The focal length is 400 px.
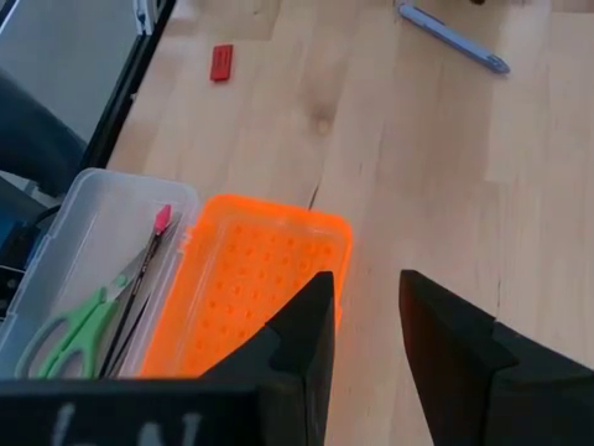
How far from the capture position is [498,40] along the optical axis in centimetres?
37.6

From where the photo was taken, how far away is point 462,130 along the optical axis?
0.353m

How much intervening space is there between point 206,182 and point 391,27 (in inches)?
9.82

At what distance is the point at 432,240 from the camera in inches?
12.87

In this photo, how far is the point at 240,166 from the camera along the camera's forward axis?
40.0 cm

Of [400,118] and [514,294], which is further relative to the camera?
[400,118]

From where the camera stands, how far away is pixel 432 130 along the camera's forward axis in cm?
36.1

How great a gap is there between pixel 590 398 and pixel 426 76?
1.289 feet

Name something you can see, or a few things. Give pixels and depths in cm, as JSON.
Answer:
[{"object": "orange perforated lid", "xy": [248, 290], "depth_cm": 34.8}, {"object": "green-handled scissors", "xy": [67, 335], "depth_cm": 36.7}, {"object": "thin red pencil", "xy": [137, 284], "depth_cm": 37.6}]

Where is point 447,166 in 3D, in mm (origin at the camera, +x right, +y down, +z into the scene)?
(133, -50, 345)

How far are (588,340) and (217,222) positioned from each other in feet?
1.012

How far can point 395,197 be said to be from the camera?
0.348m

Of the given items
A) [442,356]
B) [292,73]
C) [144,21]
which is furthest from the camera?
[144,21]

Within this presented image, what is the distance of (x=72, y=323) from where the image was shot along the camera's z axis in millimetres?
372

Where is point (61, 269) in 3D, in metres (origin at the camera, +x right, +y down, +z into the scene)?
(-0.218, 0.043, 0.393)

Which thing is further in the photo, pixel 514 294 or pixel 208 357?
pixel 208 357

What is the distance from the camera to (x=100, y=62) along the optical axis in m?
1.649

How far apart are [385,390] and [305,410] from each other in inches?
10.44
